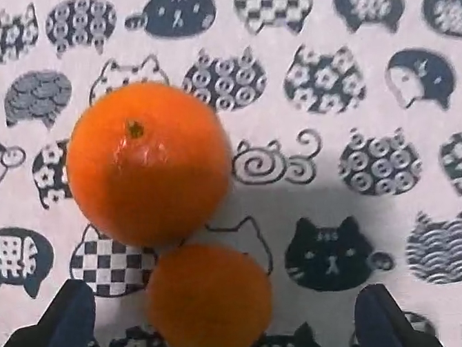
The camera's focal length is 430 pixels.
The small orange at (149, 155) narrower than 3 cm?
A) No
B) Yes
A) No
Which direction must the small orange at (149, 155) be moved, horizontally, to be centred in the photograph?
A) left
B) right
B) right
